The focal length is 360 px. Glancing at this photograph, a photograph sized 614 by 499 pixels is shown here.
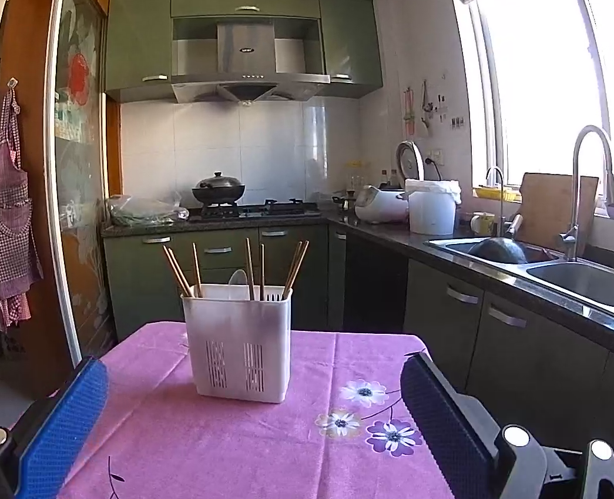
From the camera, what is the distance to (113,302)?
1.841 m

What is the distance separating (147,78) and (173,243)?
3.284 feet

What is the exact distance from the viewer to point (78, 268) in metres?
1.440

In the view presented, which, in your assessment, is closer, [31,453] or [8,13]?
[31,453]

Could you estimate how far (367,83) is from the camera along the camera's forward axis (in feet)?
7.083

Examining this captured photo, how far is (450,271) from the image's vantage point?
982 mm

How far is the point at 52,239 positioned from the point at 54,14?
3.203 ft

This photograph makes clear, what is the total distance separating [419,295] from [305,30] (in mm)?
1966

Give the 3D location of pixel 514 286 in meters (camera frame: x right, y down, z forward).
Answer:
(0.477, 0.078, 0.726)

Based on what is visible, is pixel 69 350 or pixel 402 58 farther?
pixel 402 58

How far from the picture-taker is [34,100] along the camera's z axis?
1.079 metres

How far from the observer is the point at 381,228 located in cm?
158.1

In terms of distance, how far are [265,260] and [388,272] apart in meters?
0.838

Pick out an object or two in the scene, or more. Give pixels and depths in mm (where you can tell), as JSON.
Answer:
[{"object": "pale spoon", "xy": [237, 277]}, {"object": "holder", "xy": [239, 344], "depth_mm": 457}]

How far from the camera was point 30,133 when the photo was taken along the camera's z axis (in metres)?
1.103

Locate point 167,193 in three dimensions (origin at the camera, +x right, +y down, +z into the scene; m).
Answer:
(-0.935, -0.389, 2.300)

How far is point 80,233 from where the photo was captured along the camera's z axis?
4.860 feet

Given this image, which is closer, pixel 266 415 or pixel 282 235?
pixel 266 415
